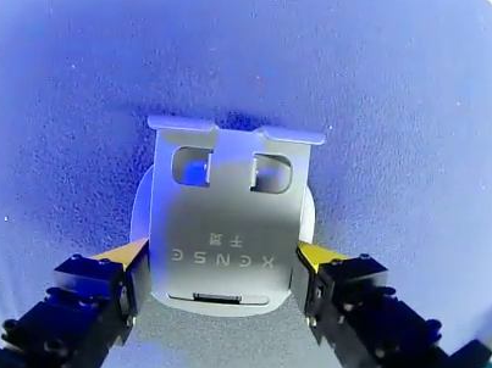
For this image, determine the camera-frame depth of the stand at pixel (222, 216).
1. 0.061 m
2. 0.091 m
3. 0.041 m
2.
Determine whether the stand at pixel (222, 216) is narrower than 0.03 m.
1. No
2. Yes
1.
